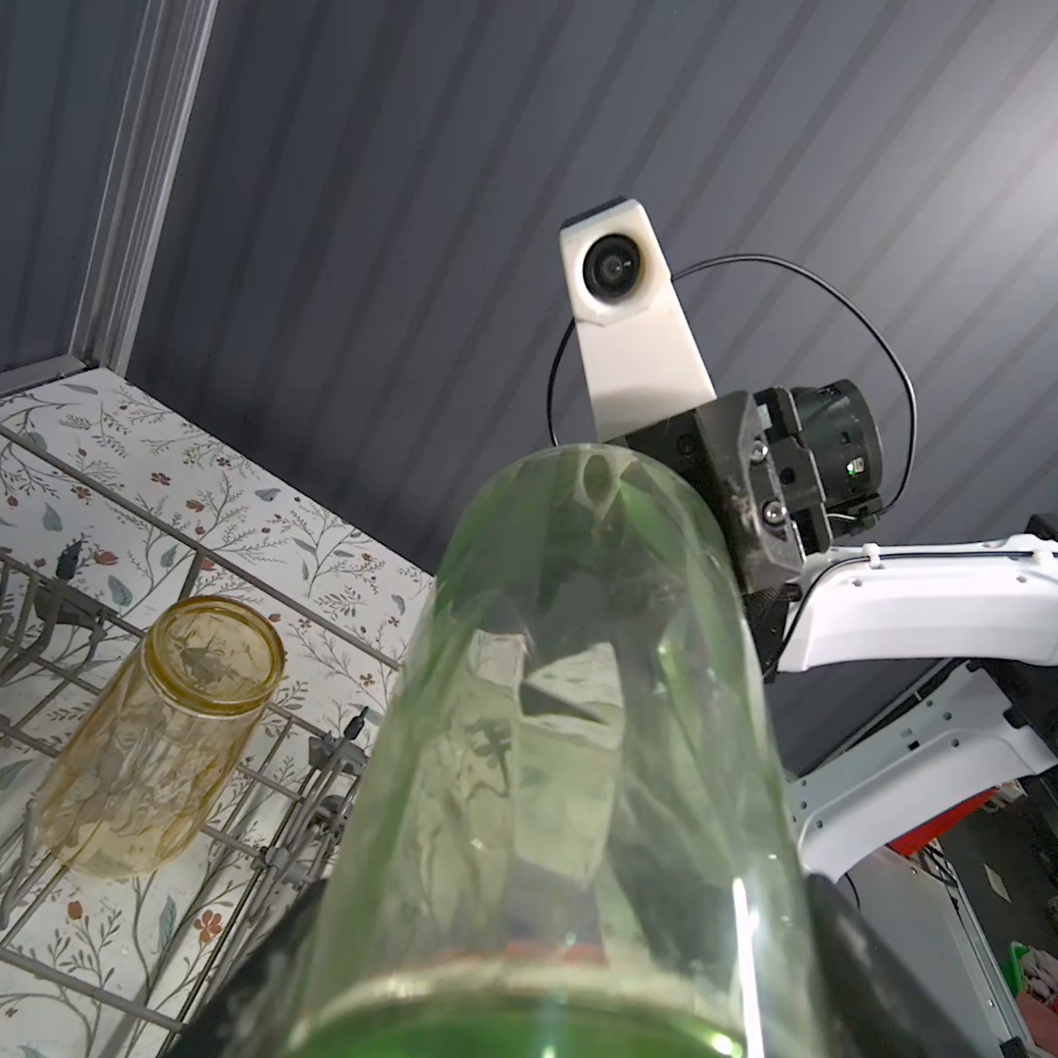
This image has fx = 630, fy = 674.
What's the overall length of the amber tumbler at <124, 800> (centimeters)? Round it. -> 15 cm
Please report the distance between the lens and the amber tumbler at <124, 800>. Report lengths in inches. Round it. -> 12 in
